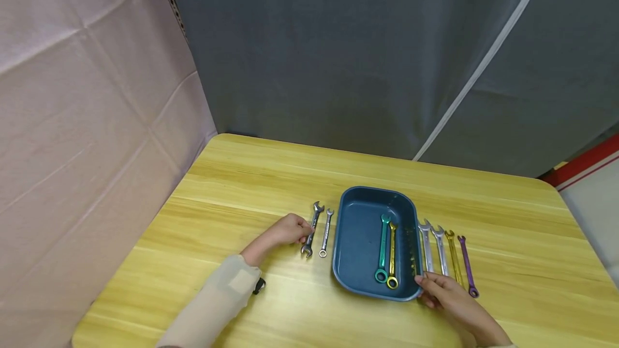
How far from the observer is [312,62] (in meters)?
0.481

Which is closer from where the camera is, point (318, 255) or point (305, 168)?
point (318, 255)

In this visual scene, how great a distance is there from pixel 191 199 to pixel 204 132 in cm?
28.3

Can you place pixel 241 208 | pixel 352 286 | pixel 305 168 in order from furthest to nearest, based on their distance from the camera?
pixel 305 168 > pixel 241 208 > pixel 352 286

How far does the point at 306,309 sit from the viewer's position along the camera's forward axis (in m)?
0.415

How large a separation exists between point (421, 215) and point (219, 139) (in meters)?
0.605

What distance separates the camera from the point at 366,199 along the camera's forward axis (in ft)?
1.772

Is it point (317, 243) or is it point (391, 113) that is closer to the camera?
point (317, 243)

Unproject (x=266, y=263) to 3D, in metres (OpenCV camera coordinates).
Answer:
(-0.091, 0.208, 0.468)

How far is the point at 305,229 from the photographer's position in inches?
18.30

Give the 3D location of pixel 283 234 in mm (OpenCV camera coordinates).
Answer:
(-49, 125, 417)

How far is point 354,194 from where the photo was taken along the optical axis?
53.8 centimetres

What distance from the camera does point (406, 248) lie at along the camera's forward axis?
1.595ft

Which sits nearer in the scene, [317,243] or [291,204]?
[317,243]

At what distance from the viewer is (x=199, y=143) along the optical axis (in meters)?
0.710

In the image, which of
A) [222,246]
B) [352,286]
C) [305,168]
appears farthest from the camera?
[305,168]

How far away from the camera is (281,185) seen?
1.935ft

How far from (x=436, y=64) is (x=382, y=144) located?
0.822 feet

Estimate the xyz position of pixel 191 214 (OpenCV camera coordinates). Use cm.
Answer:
(-28.0, 10.7, 52.8)

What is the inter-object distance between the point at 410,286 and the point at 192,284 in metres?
0.426

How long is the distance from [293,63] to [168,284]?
0.560m

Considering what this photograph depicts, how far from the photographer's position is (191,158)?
67.0 cm

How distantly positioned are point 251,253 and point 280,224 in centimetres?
8.2
